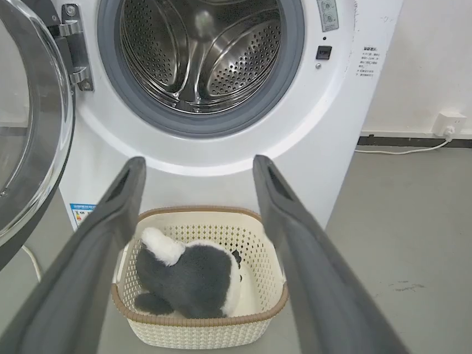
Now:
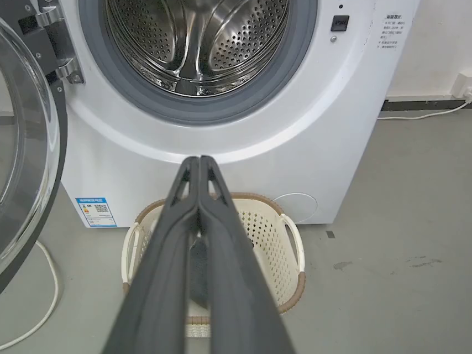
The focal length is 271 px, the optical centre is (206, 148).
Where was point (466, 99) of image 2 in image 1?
[446, 137]
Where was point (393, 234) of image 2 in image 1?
[377, 259]
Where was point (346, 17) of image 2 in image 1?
[329, 47]
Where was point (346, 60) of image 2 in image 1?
[330, 85]
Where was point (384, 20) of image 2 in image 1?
[361, 51]
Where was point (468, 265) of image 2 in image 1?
[450, 291]
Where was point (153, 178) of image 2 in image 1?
[148, 187]
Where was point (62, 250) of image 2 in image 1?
[49, 258]
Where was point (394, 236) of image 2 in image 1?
[378, 260]
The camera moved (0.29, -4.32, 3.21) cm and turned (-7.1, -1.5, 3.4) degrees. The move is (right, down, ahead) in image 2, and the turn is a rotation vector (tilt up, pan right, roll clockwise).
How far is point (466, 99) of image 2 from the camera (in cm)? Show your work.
In image 1: (446, 137)
Lens distortion: too large to triangulate
Depth ~ 97.6 cm
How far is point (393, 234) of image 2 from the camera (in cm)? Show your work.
In image 1: (377, 259)
Lens distortion: small
Corrected for the turn = (377, 259) rotated by (7.1, 1.5, -3.4) degrees = (385, 213)
Parallax in y = 213 - 234 = -21 px
Pixels from centre = 213 - 148 = 65 px
Depth = (focal length * move down - pixels from centre * move ahead) / parallax = (271 * (-4.32) - 65 * 3.21) / (-21) = (-1170.72 - 208.65) / (-21) = -1379.37 / (-21) = 65.7 cm
